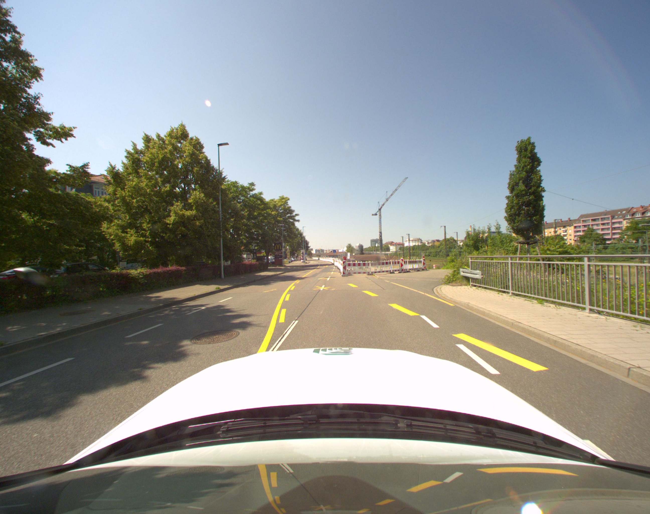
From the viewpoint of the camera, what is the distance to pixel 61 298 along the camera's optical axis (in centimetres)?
792

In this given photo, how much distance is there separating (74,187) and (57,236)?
1863 mm

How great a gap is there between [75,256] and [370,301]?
36.7 ft

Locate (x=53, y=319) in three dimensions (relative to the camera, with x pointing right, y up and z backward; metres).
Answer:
(-7.24, -1.65, -6.38)

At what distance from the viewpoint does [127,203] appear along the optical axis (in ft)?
50.2

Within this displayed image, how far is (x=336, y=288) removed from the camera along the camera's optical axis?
11.5 m

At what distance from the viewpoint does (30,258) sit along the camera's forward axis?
946 cm

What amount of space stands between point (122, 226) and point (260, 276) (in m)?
9.91

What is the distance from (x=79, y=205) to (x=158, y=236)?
7.91 m

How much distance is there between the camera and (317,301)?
27.2 feet

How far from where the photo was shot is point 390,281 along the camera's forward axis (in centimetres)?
1388

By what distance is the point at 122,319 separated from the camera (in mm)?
6666

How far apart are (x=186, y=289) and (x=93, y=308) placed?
15.6 ft

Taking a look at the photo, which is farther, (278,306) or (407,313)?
(278,306)

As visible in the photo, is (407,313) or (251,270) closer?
(407,313)

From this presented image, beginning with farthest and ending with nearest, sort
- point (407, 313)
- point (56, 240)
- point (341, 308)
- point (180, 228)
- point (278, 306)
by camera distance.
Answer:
point (180, 228) > point (56, 240) > point (278, 306) > point (341, 308) > point (407, 313)

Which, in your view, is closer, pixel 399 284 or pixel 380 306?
pixel 380 306

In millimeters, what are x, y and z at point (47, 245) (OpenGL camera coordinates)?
(-11563, 420, -9956)

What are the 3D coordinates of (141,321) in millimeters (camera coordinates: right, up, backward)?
(-5061, -1745, -6547)

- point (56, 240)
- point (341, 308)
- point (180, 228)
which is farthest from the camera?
point (180, 228)

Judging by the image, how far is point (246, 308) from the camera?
743cm

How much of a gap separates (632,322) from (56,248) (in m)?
15.9

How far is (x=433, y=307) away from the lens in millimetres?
6953
